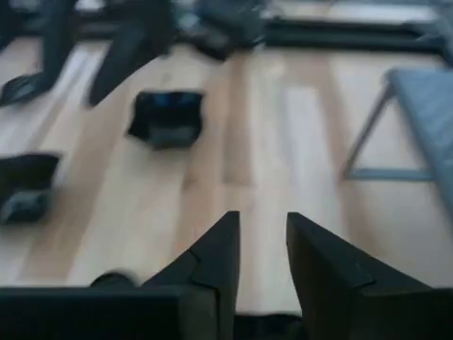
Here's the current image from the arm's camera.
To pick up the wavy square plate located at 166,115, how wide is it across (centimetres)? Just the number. 8.3
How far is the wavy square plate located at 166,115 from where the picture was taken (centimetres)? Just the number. 38.0
